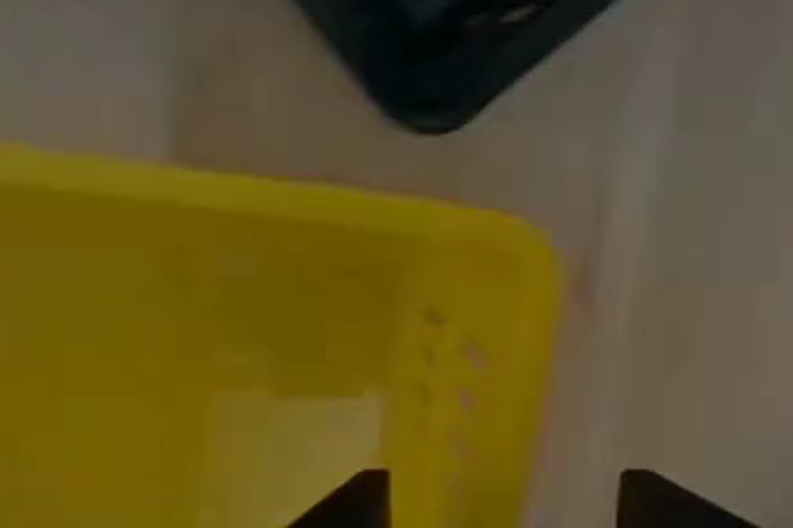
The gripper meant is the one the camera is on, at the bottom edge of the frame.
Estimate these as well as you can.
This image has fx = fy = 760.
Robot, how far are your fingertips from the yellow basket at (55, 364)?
0.102 m
